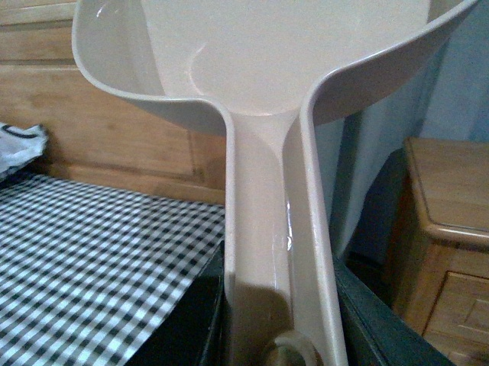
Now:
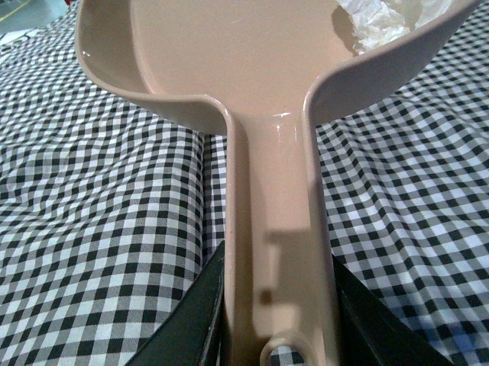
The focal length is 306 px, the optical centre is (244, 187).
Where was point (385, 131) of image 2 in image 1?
hidden
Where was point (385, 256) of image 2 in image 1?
hidden
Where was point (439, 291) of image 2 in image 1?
hidden
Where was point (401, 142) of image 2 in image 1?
hidden
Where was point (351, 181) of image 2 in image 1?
hidden
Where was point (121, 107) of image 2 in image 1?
hidden
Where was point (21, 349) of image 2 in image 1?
out of view
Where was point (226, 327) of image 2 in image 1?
on the gripper
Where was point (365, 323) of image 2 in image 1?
on the gripper
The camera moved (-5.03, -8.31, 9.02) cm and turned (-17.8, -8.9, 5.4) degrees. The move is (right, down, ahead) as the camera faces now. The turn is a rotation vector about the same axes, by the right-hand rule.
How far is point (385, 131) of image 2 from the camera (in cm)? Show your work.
Same point in image 1: hidden, so can't triangulate
Estimated depth ≈ 40.7 cm
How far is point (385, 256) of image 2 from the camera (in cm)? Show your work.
Same point in image 1: hidden, so can't triangulate
Estimated depth ≈ 29.5 cm
